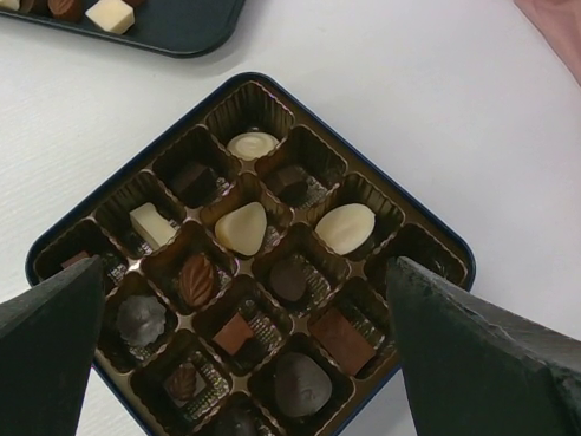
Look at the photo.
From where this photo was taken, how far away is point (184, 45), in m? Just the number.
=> 0.381
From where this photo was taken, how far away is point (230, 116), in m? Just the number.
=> 0.321
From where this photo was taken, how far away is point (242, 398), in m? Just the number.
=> 0.261
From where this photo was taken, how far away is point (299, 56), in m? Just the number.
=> 0.382
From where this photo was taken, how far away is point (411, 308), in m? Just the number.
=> 0.128
